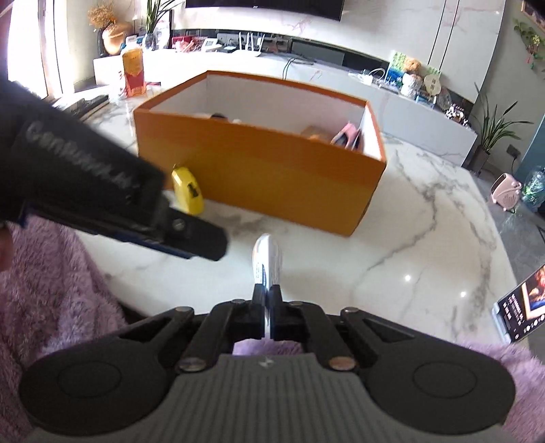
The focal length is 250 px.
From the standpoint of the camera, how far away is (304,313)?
89 mm

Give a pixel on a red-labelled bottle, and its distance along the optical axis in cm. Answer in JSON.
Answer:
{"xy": [134, 70], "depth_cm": 52.7}

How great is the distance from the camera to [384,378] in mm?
46

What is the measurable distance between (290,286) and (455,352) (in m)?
0.213

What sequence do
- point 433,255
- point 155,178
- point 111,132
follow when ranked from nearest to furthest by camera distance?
point 155,178 < point 433,255 < point 111,132

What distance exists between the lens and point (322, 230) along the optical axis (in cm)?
31.7

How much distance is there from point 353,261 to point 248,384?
0.866ft

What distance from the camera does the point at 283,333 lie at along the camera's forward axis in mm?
88

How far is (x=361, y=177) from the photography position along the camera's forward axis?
24.7 cm

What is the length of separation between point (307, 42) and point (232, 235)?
76.37 inches

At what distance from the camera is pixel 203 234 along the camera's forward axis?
115 millimetres

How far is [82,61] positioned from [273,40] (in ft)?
6.505

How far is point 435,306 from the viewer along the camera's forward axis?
0.257 meters

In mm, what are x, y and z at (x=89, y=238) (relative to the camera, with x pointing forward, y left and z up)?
(264, 224, -11)

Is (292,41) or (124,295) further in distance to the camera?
(292,41)

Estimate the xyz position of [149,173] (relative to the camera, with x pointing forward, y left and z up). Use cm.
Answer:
(7.5, 3.9, 1.8)

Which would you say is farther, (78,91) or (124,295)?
(78,91)

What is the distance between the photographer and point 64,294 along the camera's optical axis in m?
0.153
